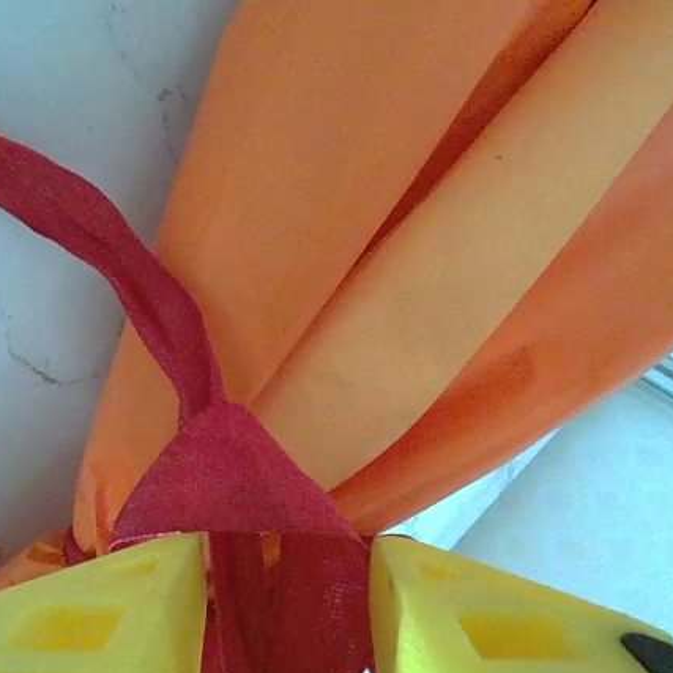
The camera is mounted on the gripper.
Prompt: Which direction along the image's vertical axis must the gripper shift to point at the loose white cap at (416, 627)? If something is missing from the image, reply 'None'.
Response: None

